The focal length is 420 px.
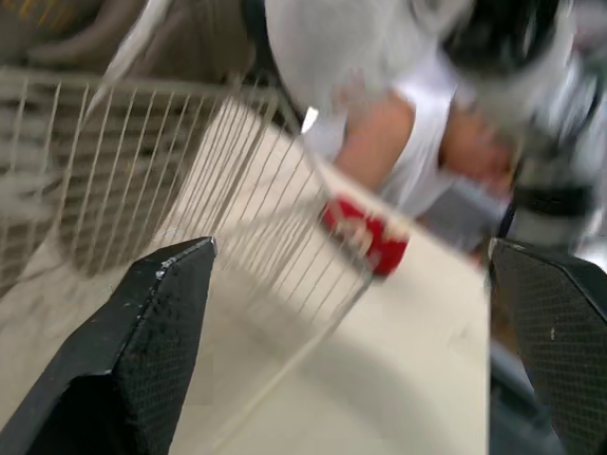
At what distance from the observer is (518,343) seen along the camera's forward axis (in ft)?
0.287

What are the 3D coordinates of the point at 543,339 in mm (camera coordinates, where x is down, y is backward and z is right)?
(21, -78, 46)

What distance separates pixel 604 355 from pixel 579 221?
0.301 m

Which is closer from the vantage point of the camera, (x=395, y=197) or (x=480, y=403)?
(x=480, y=403)

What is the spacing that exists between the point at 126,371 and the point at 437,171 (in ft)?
3.441

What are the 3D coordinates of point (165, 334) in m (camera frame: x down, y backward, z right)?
(0.018, -0.072, -0.023)

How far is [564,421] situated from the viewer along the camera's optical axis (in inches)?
2.80

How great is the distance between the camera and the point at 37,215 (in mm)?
199

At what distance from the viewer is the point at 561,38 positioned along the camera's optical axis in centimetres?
21.7

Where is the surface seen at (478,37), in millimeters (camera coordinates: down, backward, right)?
(-100, -213, 92)

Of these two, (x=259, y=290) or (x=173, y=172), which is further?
(x=259, y=290)

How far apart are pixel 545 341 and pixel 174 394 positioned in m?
0.069

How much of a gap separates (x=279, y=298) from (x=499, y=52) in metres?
0.289

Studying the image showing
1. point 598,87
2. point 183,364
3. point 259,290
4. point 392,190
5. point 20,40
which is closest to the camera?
point 183,364

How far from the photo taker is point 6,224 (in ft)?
0.624

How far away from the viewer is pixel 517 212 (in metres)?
0.337

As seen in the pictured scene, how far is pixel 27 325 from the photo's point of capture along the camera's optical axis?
27.2 cm

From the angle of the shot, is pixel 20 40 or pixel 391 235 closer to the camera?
pixel 20 40

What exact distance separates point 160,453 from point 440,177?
3.532 feet

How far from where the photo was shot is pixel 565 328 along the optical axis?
71 mm

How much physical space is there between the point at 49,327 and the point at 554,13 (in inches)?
13.82

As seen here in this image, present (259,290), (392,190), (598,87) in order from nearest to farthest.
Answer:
1. (598,87)
2. (259,290)
3. (392,190)

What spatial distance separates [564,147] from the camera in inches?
11.33
